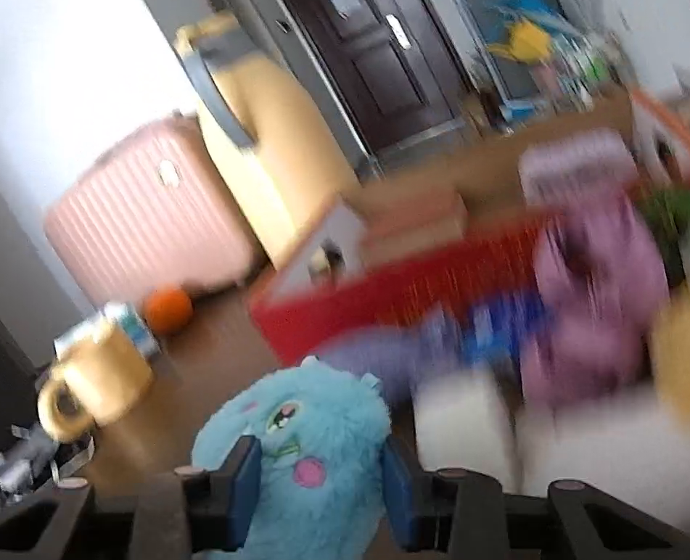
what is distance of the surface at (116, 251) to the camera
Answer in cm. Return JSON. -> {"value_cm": 70.8}
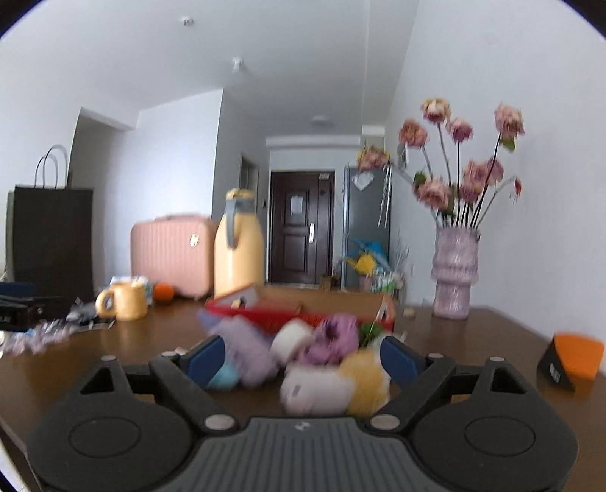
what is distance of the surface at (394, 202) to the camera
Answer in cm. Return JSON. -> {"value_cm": 290.3}
